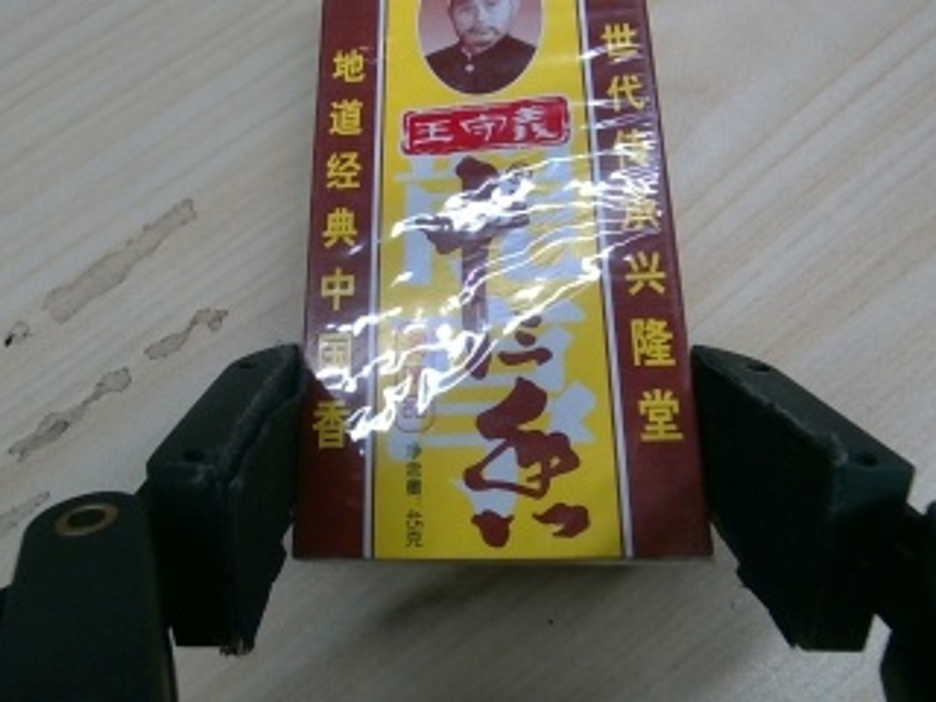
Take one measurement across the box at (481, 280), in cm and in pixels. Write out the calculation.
Physical size: about 5.2 cm
Edges: (308, 280), (680, 280)
Size in the image = 680 - 308 = 372 px
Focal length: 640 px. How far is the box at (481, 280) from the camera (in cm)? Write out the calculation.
Distance = focal length * physical size / size in the image = 640 * 5.2 / 372 = 8.9 cm
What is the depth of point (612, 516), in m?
0.080
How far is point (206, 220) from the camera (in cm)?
14.1
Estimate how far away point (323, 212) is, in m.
0.095
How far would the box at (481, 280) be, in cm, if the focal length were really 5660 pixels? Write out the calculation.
Distance = focal length * physical size / size in the image = 5660 * 5.2 / 372 = 79.1 cm
